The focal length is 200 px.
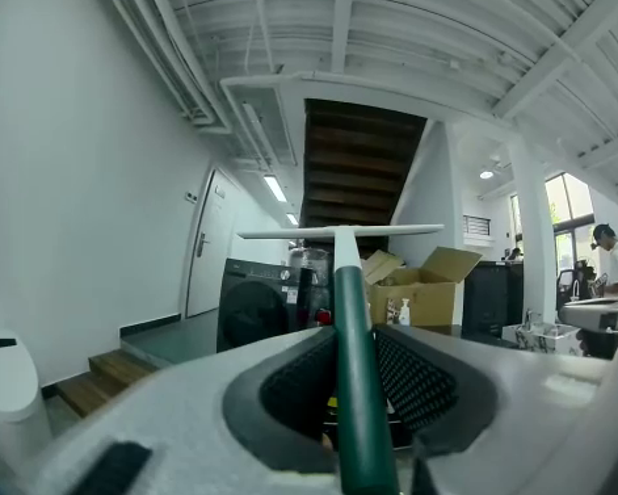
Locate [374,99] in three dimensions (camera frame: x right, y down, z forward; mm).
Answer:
(522, -1292, 1381)

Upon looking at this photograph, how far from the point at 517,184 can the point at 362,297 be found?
245.6cm

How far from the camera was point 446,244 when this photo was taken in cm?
139.2

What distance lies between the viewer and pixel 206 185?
98.68 inches

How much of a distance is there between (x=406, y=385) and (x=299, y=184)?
398.9 centimetres

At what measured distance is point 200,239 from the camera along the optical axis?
2574 millimetres

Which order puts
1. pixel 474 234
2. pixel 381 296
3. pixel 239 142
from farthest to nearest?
pixel 474 234
pixel 239 142
pixel 381 296

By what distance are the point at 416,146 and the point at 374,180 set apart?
2.173 ft

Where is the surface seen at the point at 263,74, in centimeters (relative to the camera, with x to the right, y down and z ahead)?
(-48.9, -154.6, 144.3)

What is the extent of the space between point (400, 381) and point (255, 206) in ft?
14.15

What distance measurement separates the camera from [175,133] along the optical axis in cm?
175.6

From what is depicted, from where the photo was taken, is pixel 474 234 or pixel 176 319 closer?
pixel 176 319

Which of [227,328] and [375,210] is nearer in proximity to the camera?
[227,328]

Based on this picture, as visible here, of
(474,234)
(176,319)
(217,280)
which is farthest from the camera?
(474,234)

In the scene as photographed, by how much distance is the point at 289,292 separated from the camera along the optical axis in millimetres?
1346

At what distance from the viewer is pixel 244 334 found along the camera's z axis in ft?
4.32

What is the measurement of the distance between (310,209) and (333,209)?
335 millimetres

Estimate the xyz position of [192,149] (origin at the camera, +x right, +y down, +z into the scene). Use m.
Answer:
(-1.415, -1.115, 2.082)

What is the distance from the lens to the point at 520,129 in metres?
1.08

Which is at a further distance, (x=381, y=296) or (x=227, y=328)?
(x=227, y=328)

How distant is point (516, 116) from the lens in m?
1.07

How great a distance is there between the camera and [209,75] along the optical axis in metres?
1.41

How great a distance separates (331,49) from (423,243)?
79.35 inches
